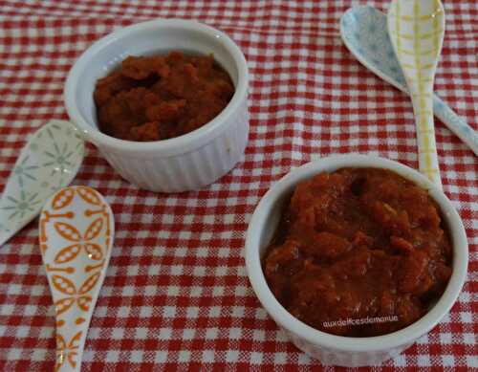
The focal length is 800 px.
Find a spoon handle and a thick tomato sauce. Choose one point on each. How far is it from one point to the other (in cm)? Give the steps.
Spoon handle: at (426, 137), depth ≈ 38.7 cm
Thick tomato sauce: at (358, 252), depth ≈ 31.0 cm
Difference in the image plane ≈ 6.6 cm
Depth difference = 38.7 − 31.0 = 7.7 cm
Straight-line distance = √(difference in the image plane² + depth difference²) = √(6.6² + 7.7²) = 10.1 cm
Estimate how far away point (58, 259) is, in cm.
37.0
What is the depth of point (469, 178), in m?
0.390
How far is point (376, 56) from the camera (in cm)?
44.1
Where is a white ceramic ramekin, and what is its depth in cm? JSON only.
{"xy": [331, 341], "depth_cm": 29.9}
